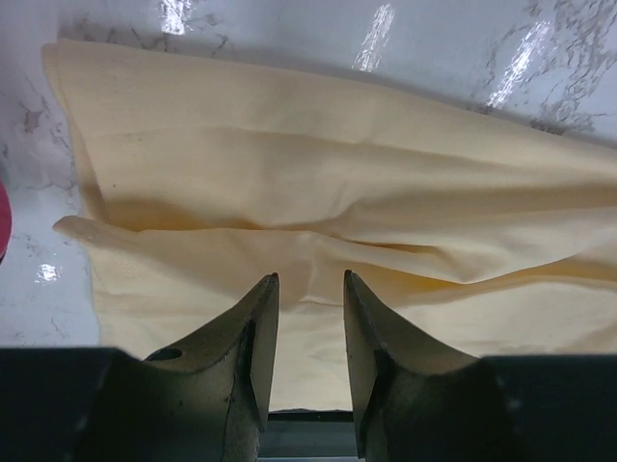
Question: How far is the spot at pixel column 303, row 41 from where the picture was taken?
Answer: 13.8cm.

Question: How far is the spot at pixel column 364, row 375 from where the picture was taken?
Answer: 8.8cm.

Question: How far is the spot at pixel column 546, row 376 from where the picture was taken?
Answer: 3.2cm.

Question: How far is the spot at pixel column 45, row 307 from where the picture was taken?
Answer: 23.5cm.

Question: How far is the spot at pixel column 537, row 335 from where the picture was taken?
Answer: 31.6cm.

